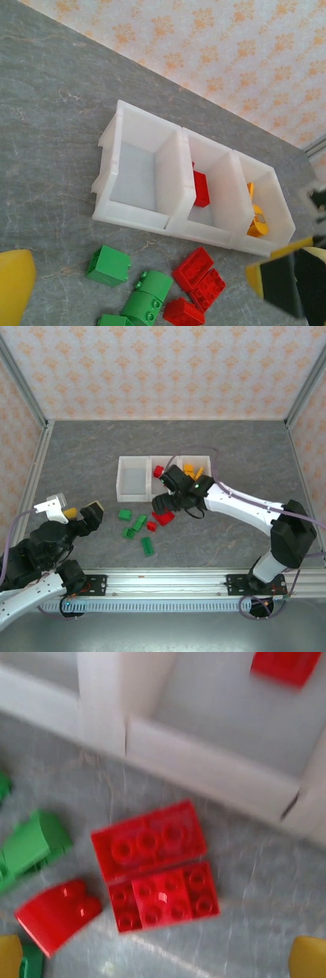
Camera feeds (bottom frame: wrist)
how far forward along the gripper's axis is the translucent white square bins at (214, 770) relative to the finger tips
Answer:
Approx. 0.087 m.
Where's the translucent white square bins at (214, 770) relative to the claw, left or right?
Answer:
The answer is right.
